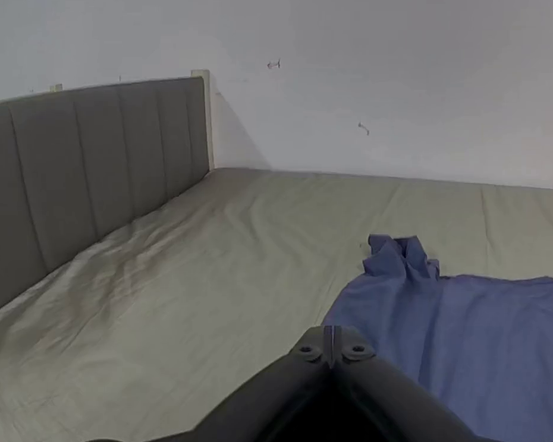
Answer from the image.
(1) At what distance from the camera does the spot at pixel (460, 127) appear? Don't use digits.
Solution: one thousand thirty millimetres
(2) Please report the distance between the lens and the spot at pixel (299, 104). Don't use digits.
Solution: one thousand one hundred sixty-seven millimetres
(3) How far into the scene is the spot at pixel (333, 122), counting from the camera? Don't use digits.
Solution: one thousand one hundred fifty-eight millimetres
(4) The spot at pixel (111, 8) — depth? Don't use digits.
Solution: one thousand two hundred fifteen millimetres
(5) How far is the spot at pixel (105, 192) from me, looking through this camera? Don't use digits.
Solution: seven hundred sixty-five millimetres
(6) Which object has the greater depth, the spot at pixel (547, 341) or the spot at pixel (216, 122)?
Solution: the spot at pixel (216, 122)
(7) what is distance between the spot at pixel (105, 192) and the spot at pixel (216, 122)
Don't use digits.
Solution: six hundred thirty-nine millimetres
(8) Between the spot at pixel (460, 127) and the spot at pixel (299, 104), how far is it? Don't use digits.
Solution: five hundred eighty-nine millimetres
